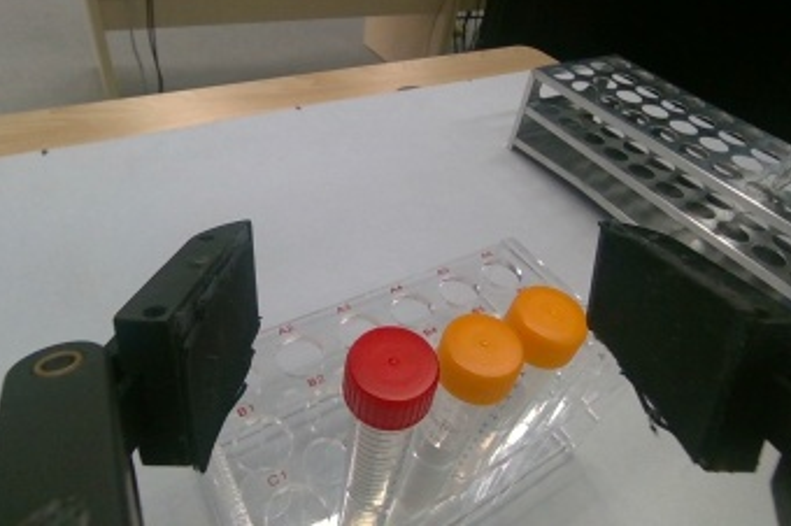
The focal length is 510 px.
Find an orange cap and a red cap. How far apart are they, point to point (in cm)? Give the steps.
Orange cap: at (480, 350), depth: about 12.2 cm
Red cap: at (392, 361), depth: about 10.9 cm
Offset across the image: about 2.2 cm
Depth offset = 12.2 - 10.9 = 1.3 cm
Distance = sqrt(offset across the image^2 + depth offset^2) = sqrt(2.2^2 + 1.3^2) = 2.6 cm
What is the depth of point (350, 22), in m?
2.588
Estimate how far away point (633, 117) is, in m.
0.349
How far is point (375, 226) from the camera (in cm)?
34.2
